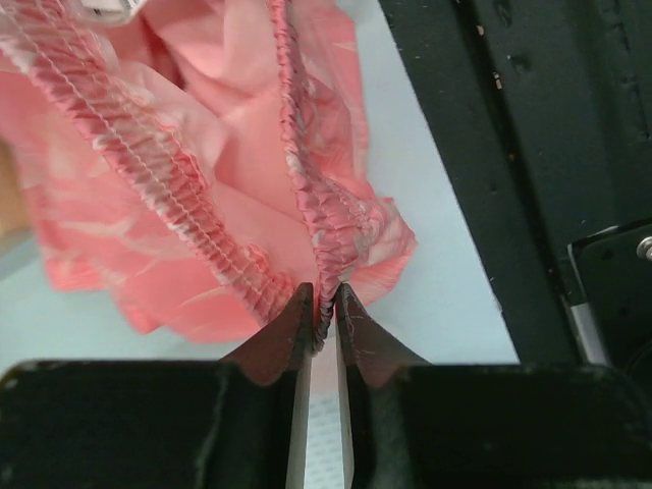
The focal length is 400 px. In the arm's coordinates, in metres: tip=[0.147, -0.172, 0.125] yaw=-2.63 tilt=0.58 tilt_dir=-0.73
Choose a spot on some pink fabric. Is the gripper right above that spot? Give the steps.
Pink fabric: at (157, 233)
Spot straight below the gripper: (362, 216)
Error right in the image ≈ -0.120 m
Error up in the image ≈ -0.006 m
Image right, in the arm's axes = (cos(yaw), sin(yaw)) = (cos(-2.63), sin(-2.63)) = (-0.872, -0.490)
Image up, in the arm's axes = (-sin(yaw), cos(yaw)) = (0.490, -0.872)
Move = error right * image right + error up * image up = -0.120 * (-0.872, -0.490) + (-0.006) * (0.490, -0.872) = (0.102, 0.064) m
Target = tip + move = (0.147, -0.172) + (0.102, 0.064) = (0.249, -0.108) m
Distance to move = sqrt(0.102^2 + 0.064^2) = 0.120 m
Lined up (within 0.02 m)? 0.120 >= 0.02, so no
